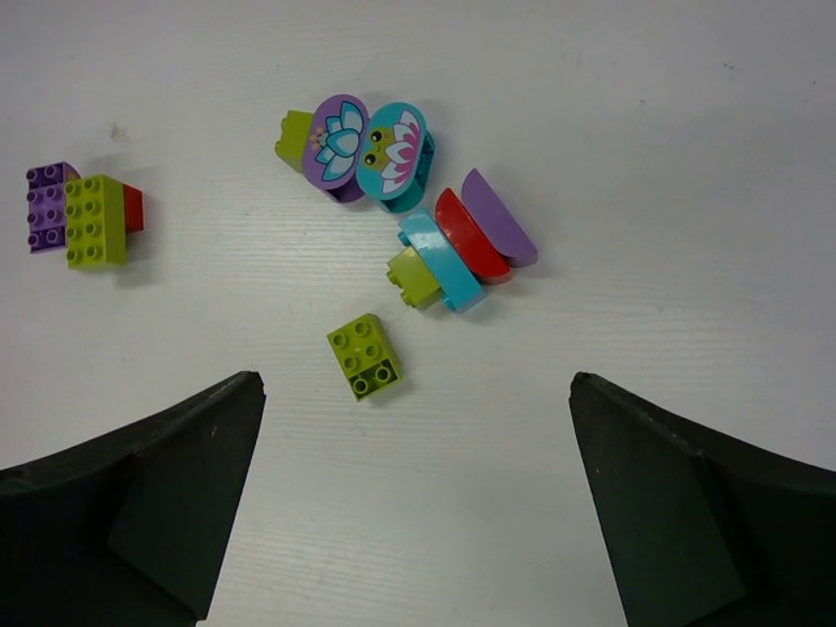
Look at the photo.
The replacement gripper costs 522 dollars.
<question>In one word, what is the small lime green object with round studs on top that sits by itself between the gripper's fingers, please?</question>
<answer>Brick</answer>
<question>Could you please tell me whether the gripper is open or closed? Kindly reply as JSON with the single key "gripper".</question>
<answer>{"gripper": "open"}</answer>
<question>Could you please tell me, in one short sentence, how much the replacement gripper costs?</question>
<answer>The replacement gripper costs 522 dollars.</answer>
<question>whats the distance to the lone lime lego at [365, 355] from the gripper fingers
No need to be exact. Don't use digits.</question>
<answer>Seventeen centimetres</answer>
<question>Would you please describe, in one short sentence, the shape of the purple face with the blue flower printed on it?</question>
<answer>It is a rounded oval.</answer>
